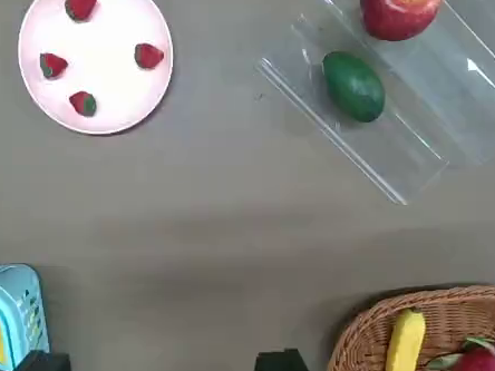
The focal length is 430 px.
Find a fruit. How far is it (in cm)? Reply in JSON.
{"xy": [355, 89], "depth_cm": 50.8}
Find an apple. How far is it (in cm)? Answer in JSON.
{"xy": [399, 0], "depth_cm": 41.9}
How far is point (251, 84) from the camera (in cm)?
58.5
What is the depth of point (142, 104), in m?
0.573
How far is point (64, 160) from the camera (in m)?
0.598
